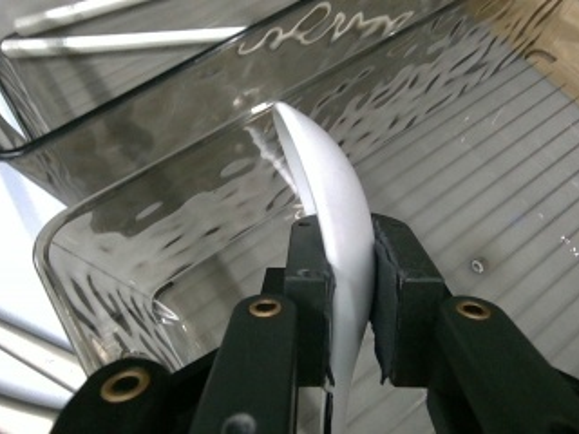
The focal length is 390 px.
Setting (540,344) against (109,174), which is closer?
(109,174)

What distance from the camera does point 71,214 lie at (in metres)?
0.107

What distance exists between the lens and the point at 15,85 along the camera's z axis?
215 mm

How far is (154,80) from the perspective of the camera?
0.123 m

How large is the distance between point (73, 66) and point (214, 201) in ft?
0.514

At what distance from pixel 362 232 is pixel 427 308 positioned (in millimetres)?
22

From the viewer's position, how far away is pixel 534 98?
20.7cm

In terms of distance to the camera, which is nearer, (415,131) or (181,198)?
(181,198)

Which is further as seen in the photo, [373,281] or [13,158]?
[13,158]

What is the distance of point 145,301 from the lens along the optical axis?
163 millimetres

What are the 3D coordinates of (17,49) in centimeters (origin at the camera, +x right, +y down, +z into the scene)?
(-15.6, -9.6, 23.1)

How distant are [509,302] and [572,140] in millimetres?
97

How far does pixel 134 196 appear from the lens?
118 mm

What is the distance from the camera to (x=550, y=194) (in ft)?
0.605

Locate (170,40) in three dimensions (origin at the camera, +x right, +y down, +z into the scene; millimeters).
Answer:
(-69, -103, 232)

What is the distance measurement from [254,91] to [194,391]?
11.3 cm

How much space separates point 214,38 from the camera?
230mm

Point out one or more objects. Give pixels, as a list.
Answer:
- white spoon (328, 194)
